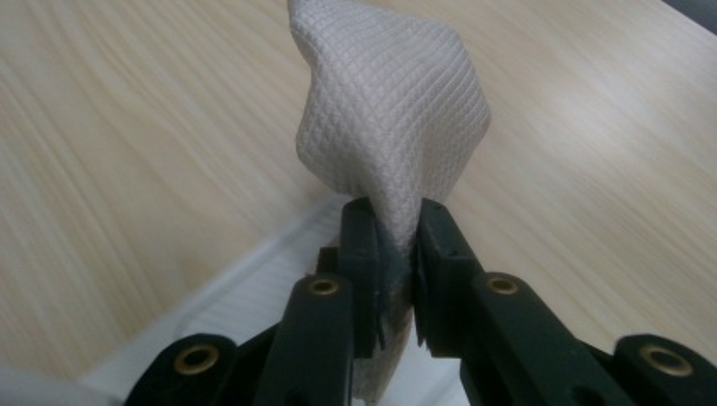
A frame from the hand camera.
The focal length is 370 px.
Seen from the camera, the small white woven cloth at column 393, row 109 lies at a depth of 8.7 centimetres.
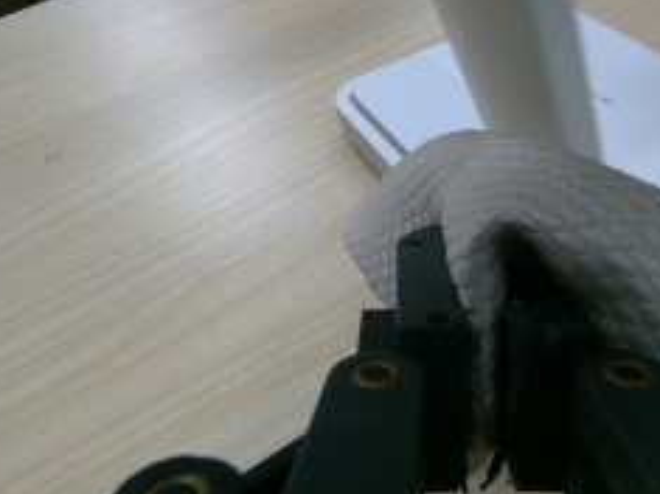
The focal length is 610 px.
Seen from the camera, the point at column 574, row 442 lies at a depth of 7.4 centimetres.
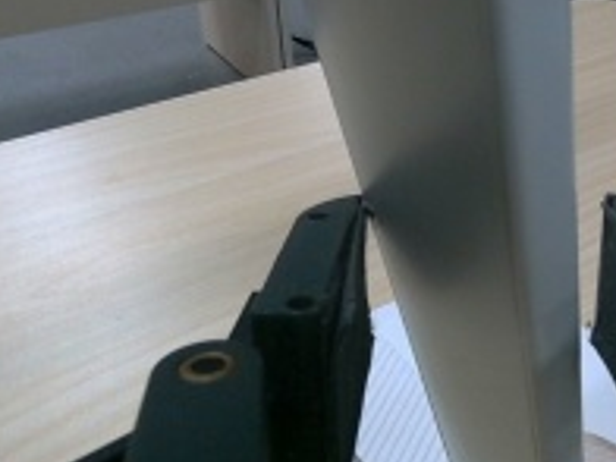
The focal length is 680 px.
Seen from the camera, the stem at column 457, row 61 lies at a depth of 6.8 centimetres.
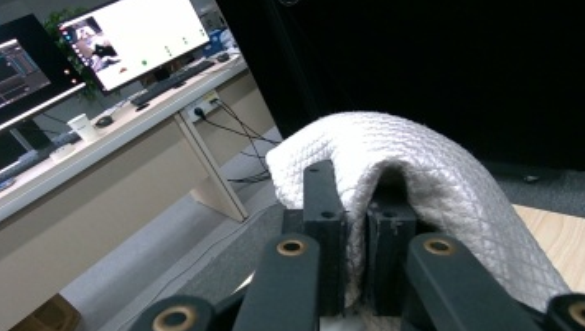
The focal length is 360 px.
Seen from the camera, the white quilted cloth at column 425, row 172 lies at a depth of 8.5 centimetres.
